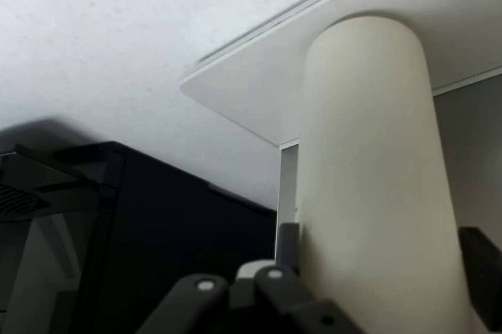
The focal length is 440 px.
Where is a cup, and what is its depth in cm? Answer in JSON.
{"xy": [374, 145], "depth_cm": 16.2}
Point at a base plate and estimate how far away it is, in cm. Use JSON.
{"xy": [252, 85], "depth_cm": 25.7}
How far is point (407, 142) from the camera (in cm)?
16.4
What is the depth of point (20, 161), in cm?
32.7
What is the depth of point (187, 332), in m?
0.096
